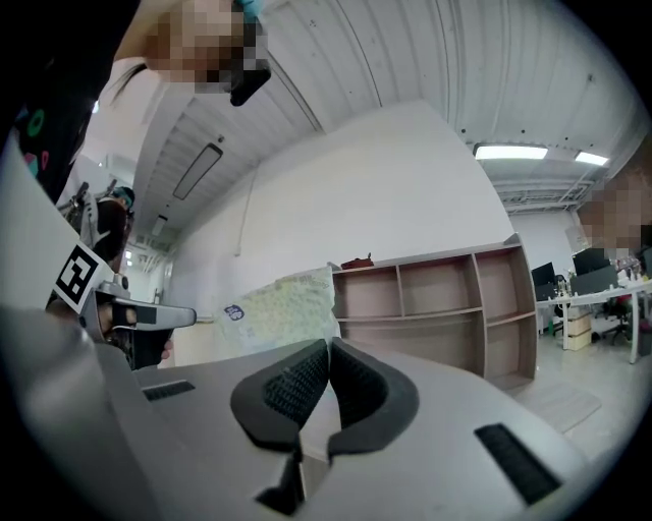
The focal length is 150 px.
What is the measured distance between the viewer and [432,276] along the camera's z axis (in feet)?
2.156

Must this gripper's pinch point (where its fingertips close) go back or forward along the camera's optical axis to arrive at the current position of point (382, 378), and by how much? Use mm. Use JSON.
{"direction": "back", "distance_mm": 50}

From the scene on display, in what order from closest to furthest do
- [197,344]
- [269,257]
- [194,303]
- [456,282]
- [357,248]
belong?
[456,282], [357,248], [269,257], [197,344], [194,303]

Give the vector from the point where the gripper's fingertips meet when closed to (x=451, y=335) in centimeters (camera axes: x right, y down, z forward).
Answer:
(57.8, 29.2, 44.5)

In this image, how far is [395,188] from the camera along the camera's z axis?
34.33 inches

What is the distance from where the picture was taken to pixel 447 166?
75.4cm

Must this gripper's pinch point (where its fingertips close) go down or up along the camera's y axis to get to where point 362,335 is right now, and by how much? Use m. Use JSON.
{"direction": "down", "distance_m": 0.330}

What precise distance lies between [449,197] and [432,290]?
1.793 feet

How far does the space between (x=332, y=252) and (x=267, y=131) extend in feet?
5.948

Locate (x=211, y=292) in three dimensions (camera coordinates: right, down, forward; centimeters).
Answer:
(-132.1, 36.8, 149.8)

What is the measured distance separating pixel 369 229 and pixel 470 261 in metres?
0.540

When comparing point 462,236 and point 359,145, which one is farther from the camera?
point 359,145

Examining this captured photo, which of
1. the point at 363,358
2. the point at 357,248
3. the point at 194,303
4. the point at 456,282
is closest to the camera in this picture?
the point at 363,358

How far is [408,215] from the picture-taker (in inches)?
31.38

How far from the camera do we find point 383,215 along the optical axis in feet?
2.826

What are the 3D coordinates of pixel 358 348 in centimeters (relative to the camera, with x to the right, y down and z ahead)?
(2.0, 5.7, 9.1)

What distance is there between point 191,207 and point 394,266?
144.64 inches

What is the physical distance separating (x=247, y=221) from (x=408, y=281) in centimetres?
157.1

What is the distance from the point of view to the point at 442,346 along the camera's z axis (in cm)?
55.7

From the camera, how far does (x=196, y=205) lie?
2389 millimetres

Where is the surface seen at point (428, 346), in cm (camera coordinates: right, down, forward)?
(47.0, 40.1, 58.6)

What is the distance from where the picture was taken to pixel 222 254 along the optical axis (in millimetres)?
1568

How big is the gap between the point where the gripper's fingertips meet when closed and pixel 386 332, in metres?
0.718

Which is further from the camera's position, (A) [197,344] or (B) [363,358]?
(A) [197,344]

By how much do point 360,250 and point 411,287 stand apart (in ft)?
1.106

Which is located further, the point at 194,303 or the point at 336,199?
the point at 194,303

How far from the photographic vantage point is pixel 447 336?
1.836ft
